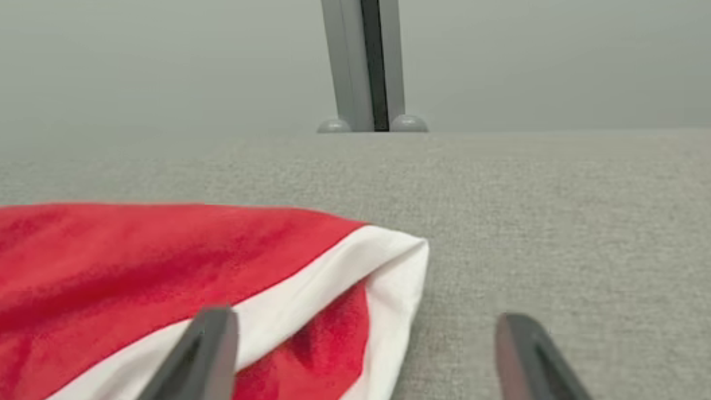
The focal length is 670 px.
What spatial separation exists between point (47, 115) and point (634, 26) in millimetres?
615

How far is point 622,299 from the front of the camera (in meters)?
0.222

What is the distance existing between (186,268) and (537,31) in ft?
1.659

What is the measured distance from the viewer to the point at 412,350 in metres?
0.212

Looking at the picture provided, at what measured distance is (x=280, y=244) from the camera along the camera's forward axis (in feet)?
0.731

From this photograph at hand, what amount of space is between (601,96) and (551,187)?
38.6cm

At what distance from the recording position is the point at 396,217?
28.7cm

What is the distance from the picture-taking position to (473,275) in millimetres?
244

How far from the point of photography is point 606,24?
0.616 meters

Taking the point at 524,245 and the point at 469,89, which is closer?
the point at 524,245

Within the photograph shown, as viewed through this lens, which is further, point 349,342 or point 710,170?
point 710,170

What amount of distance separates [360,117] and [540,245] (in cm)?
46.1

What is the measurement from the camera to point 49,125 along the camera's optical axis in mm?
767

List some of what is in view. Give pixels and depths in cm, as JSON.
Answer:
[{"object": "hem", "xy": [383, 353], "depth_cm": 19.2}]

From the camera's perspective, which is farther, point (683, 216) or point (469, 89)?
point (469, 89)

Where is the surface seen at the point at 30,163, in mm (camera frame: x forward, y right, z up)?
(409, -196, 21)

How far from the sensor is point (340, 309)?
215 mm

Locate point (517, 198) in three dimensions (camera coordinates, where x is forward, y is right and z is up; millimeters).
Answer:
(295, 72, 0)
